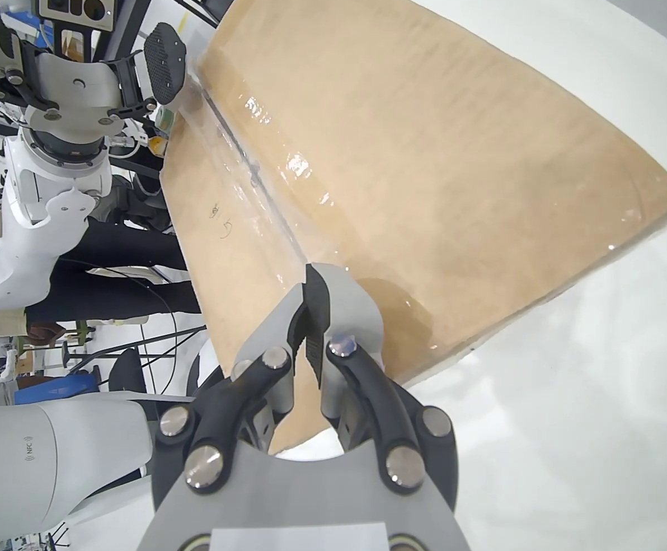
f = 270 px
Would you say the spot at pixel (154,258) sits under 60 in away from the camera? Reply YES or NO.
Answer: YES
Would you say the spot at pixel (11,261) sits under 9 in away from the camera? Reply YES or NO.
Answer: NO
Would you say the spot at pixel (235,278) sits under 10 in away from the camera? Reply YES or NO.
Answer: YES
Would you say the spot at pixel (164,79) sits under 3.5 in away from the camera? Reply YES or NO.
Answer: NO
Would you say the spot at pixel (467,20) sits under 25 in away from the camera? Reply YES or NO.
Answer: YES
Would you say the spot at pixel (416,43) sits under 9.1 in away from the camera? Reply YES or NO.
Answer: YES
